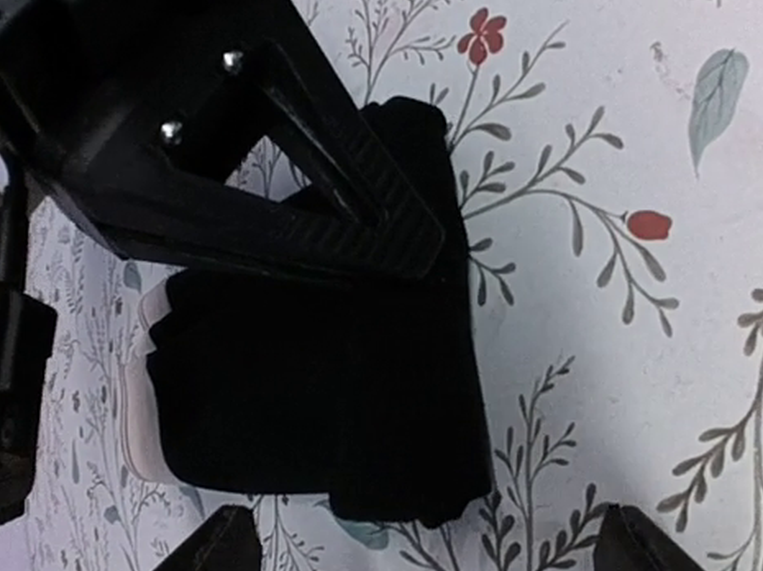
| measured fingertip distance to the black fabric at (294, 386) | 9 centimeters |
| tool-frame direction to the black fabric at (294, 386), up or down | down |
